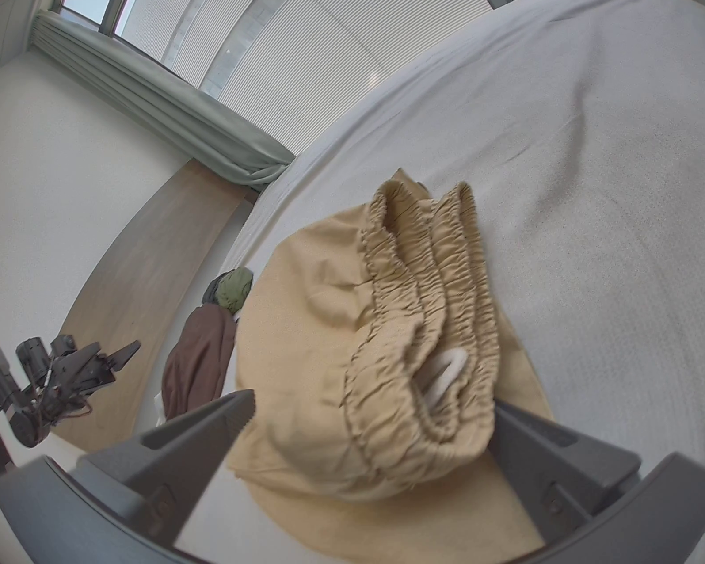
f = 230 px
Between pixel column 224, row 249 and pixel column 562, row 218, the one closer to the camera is pixel column 562, row 218.
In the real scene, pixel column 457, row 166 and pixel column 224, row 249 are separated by 117.1 cm, point to point.
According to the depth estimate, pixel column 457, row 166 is 17.0 cm from the camera.
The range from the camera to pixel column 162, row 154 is 95.3 cm.
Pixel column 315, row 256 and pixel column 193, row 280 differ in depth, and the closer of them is pixel column 315, row 256.
